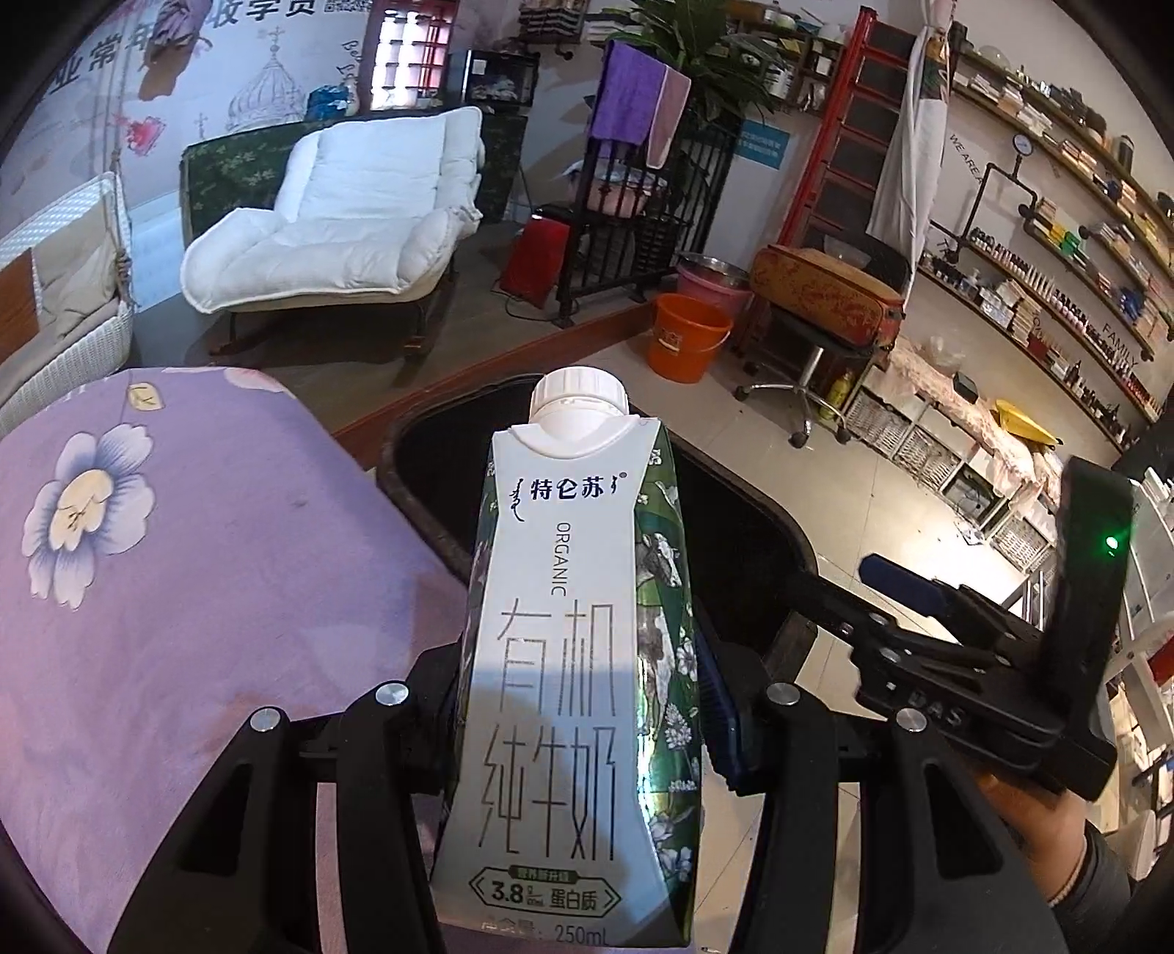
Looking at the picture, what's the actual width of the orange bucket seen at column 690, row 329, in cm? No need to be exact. 24
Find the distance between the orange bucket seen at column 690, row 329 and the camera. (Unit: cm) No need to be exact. 146
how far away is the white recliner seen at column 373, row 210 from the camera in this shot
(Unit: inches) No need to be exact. 47
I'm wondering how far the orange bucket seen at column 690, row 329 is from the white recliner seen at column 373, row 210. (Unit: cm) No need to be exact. 120
